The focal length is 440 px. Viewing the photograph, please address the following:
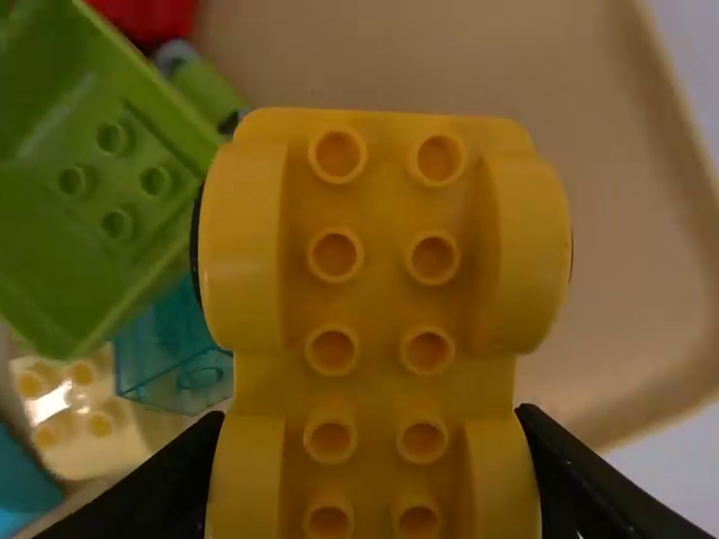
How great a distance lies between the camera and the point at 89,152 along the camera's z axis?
11.9 centimetres

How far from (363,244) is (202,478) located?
0.046m

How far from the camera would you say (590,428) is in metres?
0.142

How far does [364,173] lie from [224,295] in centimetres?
2.9

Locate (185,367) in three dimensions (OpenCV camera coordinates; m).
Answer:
(-0.052, 0.027, 0.124)

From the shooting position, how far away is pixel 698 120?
0.127m

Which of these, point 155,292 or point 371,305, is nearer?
point 371,305

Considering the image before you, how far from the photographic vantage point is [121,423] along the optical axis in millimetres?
126

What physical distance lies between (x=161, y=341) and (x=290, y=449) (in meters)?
0.065

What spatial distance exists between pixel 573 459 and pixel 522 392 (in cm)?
7.7

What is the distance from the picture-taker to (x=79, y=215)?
121 mm

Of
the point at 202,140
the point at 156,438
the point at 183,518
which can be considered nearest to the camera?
the point at 183,518

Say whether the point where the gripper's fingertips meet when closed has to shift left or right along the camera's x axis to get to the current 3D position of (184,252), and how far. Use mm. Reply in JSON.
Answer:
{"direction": "left", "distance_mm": 45}

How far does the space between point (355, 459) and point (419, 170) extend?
0.050m

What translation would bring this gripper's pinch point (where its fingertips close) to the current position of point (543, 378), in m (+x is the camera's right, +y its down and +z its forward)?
(0.055, -0.001, 0.046)

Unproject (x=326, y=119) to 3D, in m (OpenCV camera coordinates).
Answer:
(-0.007, -0.026, 0.073)

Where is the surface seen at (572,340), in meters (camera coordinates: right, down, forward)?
(0.064, 0.021, 0.139)

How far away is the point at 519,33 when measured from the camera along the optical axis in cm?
12.6

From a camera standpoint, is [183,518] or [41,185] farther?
[41,185]

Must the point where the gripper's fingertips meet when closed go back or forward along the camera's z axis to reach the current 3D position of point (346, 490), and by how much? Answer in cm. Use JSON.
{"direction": "back", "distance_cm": 1.8}

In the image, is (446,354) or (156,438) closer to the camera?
(446,354)

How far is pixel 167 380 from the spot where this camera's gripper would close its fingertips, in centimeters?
6.6

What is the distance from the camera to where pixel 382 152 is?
72 millimetres

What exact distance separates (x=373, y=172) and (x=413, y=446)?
4.7cm

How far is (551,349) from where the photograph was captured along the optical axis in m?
0.139

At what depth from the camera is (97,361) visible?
0.124 meters

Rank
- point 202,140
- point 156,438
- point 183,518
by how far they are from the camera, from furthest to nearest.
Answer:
point 156,438 → point 202,140 → point 183,518
